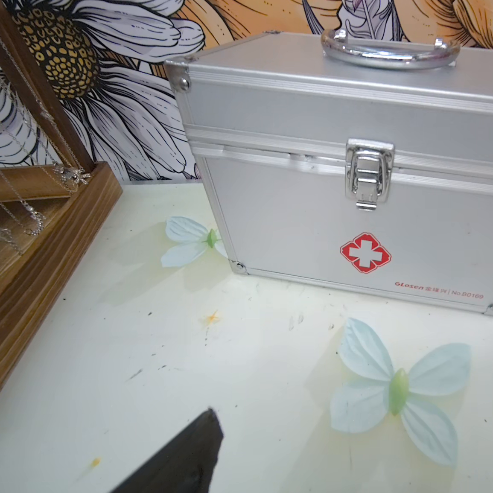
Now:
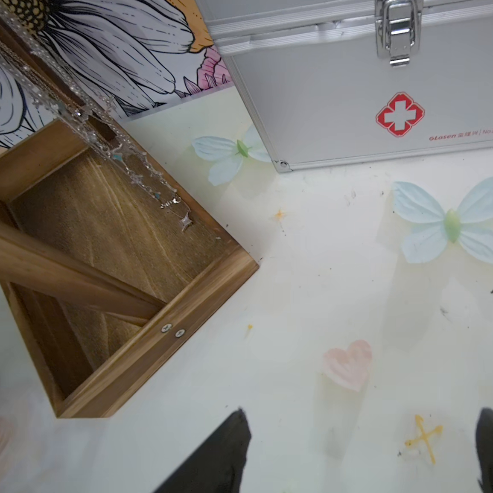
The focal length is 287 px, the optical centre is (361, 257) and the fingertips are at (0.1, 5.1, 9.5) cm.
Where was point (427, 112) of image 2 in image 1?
[393, 257]
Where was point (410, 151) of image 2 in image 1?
[374, 290]
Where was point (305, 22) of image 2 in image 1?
[278, 149]
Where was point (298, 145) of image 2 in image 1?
[258, 251]
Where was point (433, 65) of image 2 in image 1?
[402, 218]
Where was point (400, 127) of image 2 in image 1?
[365, 264]
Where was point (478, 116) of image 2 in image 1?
[447, 276]
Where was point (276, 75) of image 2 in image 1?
[246, 184]
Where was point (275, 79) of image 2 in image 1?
[244, 187]
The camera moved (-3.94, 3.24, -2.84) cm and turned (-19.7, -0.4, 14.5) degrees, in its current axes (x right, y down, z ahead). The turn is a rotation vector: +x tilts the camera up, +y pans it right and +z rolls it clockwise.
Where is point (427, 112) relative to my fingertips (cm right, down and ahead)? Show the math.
In image 1: (393, 257)
Lens distortion: small
Without the rotation = (393, 257) rotated by (19.7, 0.4, -14.5) degrees = (383, 146)
Disparity in x = 383 - 427 = -44 px
Pixels from centre = 383 - 361 = 22 px
Depth = (focal length × move right - pixels from centre × move ahead) / disparity = (287 × (-3.94) - 22 × (-2.84)) / (-44) = (-1130.78 - (-62.48)) / (-44) = -1068.3 / (-44) = 24.3 cm
Right of the camera ≈ 5.6 cm
Down from the camera ≈ -11.5 cm
Offset = (right, down, depth) - fingertips = (5.6, -11.5, 24.3) - (0.1, 5.1, 9.5) = (5.5, -16.6, 14.8) cm
Between the fingers? no
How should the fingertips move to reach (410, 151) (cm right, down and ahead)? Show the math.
In image 1: (374, 290)
Lens distortion: small
Without the rotation = (374, 290) rotated by (19.7, 0.4, -14.5) degrees = (372, 186)
Disparity in x = 372 - 410 = -38 px
Pixels from centre = 372 - 361 = 11 px
Depth = (focal length × move right - pixels from centre × move ahead) / disparity = (287 × (-3.94) - 11 × (-2.84)) / (-38) = (-1130.78 - (-31.24)) / (-38) = -1099.54 / (-38) = 28.9 cm
Right of the camera ≈ 5.0 cm
Down from the camera ≈ -10.0 cm
Offset = (right, down, depth) - fingertips = (5.0, -10.0, 28.9) - (0.1, 5.1, 9.5) = (4.9, -15.1, 19.4) cm
Between the fingers? no
